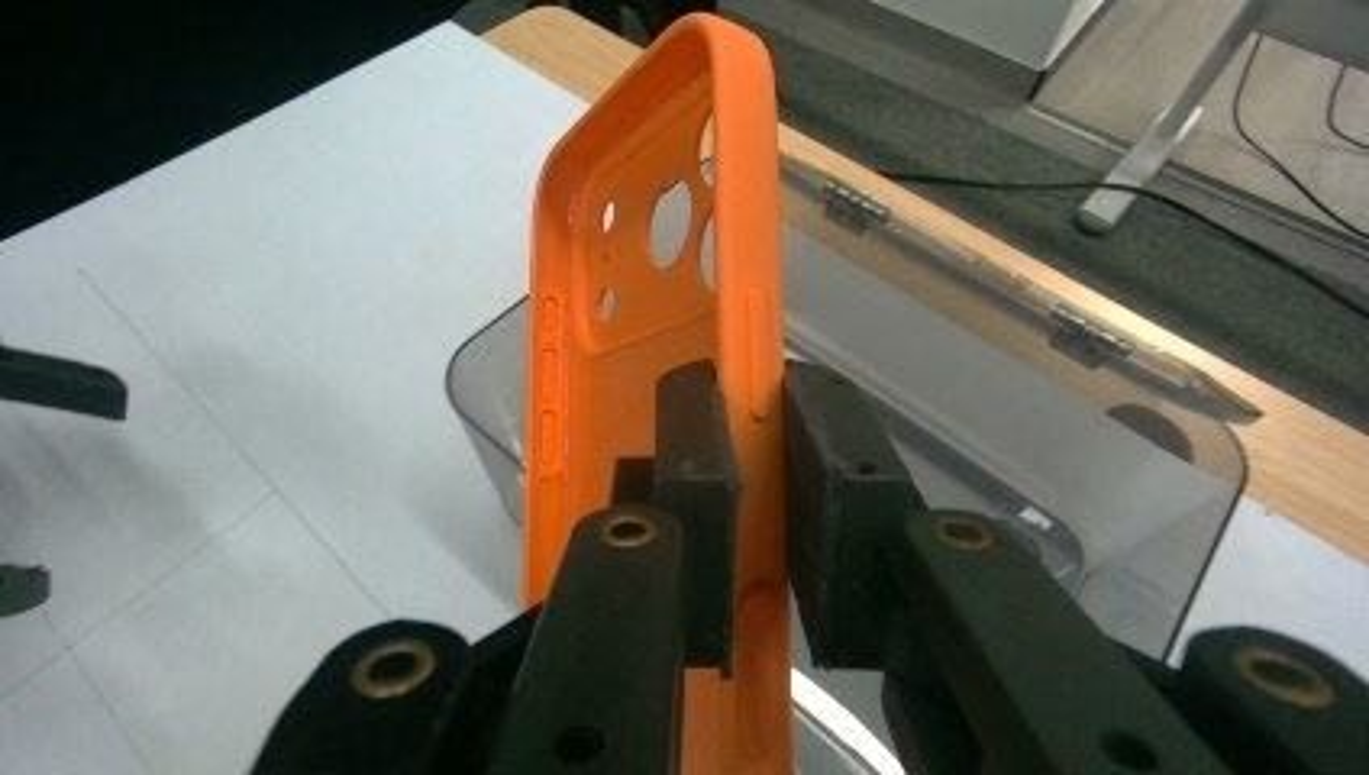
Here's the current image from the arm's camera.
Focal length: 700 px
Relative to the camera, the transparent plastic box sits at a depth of 33.6 centimetres.
